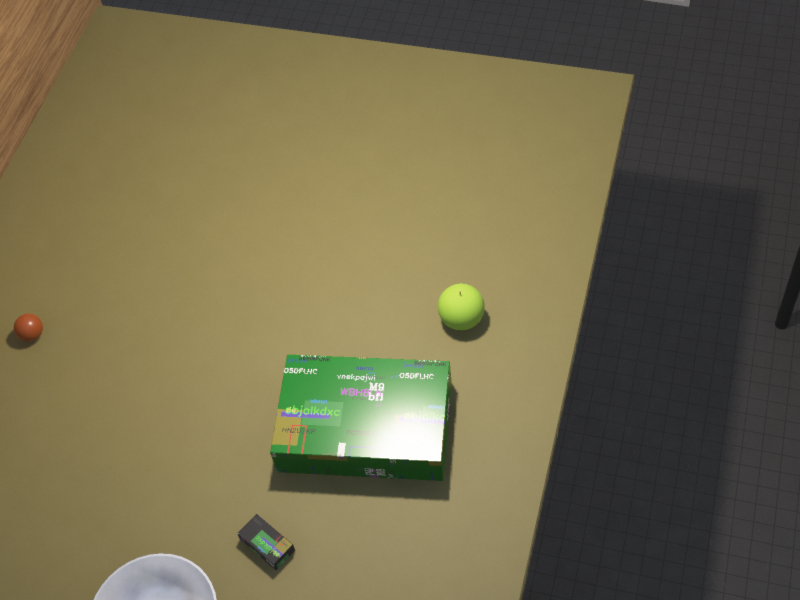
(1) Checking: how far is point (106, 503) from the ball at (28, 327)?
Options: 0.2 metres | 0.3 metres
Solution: 0.3 metres
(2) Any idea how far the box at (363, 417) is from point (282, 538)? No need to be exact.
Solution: 0.2 metres
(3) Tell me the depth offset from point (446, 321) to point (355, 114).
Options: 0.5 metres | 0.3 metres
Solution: 0.3 metres
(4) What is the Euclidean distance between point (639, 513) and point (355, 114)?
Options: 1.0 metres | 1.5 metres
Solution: 1.0 metres
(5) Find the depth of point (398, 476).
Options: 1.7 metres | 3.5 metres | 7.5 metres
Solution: 1.7 metres
